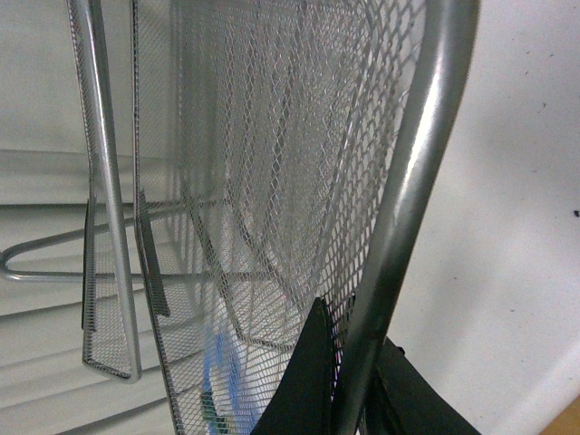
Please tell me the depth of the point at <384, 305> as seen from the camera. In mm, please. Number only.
66

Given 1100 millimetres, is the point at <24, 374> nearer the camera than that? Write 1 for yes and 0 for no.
1

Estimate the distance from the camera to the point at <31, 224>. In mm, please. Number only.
404

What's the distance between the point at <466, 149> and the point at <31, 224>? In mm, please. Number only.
444

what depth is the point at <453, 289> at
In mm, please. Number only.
198

